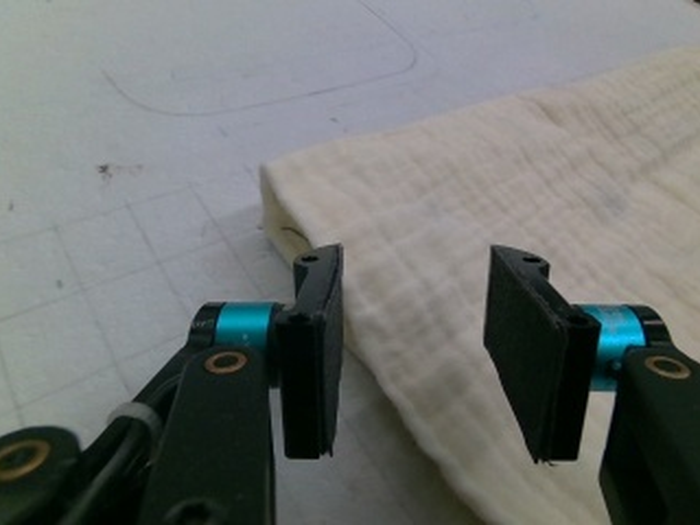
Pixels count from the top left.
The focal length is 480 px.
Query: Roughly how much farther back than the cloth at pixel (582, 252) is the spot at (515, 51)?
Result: 0.101 m
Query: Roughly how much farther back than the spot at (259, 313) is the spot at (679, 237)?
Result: 0.105 m
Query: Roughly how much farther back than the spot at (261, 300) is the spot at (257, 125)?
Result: 0.047 m
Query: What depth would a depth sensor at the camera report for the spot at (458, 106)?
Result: 0.217 m
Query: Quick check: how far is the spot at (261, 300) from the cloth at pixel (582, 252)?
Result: 0.114 m
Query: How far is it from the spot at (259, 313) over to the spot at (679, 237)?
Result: 0.183 m
